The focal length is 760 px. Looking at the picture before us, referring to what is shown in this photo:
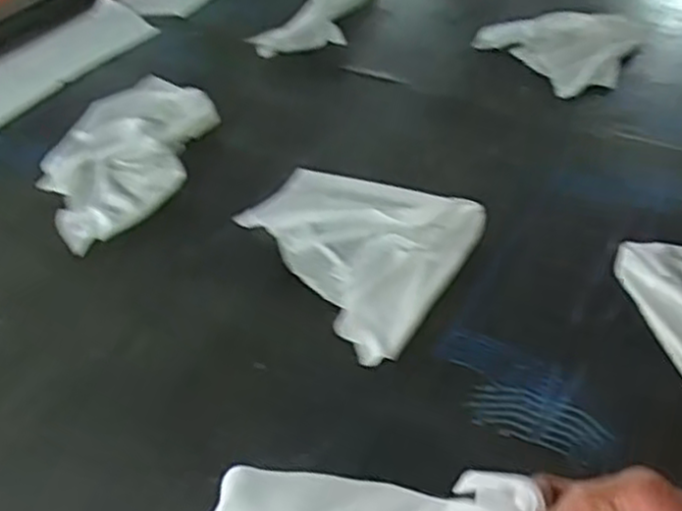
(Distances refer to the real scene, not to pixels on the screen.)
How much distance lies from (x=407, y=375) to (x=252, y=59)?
23.37 inches

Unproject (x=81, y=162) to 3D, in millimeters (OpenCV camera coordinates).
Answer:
(-308, -111, 910)

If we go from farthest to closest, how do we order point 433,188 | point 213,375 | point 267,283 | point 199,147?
point 199,147, point 433,188, point 267,283, point 213,375

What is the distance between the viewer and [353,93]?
99.1 cm

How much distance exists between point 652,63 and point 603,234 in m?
0.375

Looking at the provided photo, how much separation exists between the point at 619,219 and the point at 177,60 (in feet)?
2.034

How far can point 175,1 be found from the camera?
4.753ft

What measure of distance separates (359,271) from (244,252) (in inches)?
4.83

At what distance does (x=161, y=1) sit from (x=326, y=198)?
80.2cm

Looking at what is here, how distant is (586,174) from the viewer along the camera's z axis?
2.871 ft

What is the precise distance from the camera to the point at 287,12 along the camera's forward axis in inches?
46.98

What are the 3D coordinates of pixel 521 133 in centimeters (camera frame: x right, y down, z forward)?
(21.8, -14.7, 91.3)

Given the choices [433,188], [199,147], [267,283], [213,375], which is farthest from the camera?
[199,147]

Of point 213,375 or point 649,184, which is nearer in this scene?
point 213,375

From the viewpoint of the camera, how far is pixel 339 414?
0.627 metres

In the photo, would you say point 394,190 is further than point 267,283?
Yes

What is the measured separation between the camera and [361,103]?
0.954m

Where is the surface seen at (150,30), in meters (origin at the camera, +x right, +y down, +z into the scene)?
(-0.292, -0.345, 1.176)

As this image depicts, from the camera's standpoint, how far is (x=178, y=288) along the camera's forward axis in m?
0.745

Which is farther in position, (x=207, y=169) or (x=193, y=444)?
(x=207, y=169)

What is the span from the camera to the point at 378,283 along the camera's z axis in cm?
73.4

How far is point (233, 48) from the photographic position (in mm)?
1104

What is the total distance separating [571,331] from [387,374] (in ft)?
0.592
